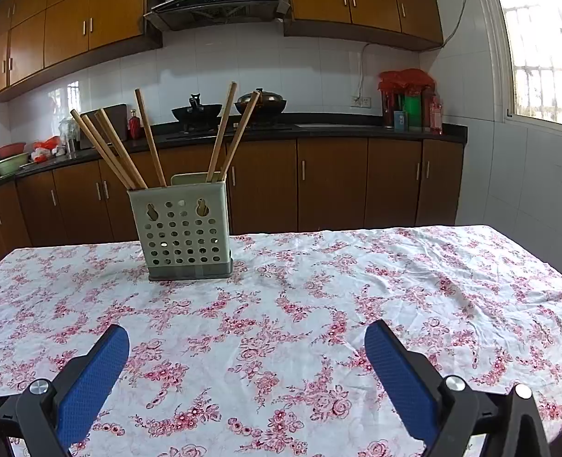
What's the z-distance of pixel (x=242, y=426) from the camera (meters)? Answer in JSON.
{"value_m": 0.19}
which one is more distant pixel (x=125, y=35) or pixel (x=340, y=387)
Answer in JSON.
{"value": "pixel (x=125, y=35)"}
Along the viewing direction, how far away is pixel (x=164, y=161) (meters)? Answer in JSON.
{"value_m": 1.46}
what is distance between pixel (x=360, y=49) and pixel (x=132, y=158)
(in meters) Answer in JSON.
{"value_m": 1.84}
